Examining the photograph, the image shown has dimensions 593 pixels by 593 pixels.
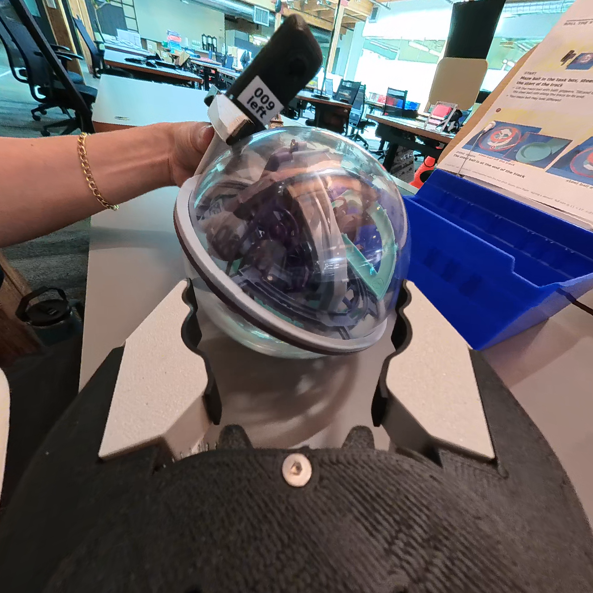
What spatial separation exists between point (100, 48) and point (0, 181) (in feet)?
21.264

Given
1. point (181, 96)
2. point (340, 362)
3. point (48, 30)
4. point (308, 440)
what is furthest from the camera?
point (48, 30)

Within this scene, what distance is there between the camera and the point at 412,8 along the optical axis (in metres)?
4.724

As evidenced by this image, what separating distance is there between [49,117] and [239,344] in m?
4.590

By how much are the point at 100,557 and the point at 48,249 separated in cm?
183.7

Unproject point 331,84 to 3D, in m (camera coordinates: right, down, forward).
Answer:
(0.628, -3.827, 4.497)

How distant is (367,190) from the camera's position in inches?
5.07

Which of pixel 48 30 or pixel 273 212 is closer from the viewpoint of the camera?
pixel 273 212

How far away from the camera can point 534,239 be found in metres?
0.332

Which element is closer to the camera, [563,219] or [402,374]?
[402,374]

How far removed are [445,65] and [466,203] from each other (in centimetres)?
186.7

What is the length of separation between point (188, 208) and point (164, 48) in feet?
22.727

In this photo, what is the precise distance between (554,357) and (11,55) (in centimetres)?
447.6

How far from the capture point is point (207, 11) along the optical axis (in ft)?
15.628

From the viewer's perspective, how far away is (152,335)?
0.288 feet

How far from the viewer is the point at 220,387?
0.180m

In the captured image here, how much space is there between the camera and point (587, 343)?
29.8 centimetres

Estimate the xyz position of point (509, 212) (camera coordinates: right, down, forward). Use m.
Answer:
(0.300, -0.118, 0.350)

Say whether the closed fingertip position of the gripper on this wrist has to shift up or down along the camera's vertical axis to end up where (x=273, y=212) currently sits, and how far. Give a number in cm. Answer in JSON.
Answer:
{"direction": "up", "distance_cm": 2.6}

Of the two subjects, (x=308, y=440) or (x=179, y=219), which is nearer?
(x=179, y=219)

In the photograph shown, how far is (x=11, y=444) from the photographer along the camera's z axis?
7.46 inches

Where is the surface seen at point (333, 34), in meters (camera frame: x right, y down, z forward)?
(0.697, -4.911, 4.657)

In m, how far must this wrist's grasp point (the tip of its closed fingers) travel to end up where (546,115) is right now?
0.478

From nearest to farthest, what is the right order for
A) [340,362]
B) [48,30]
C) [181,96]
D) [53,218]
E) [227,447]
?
[227,447] → [340,362] → [53,218] → [181,96] → [48,30]

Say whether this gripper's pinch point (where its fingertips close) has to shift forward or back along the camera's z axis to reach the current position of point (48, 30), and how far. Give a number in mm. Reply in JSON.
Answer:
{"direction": "forward", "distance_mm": 3200}

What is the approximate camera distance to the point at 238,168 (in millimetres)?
128

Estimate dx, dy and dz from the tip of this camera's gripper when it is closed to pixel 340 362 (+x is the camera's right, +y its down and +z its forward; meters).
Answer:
(0.038, 0.071, 0.062)
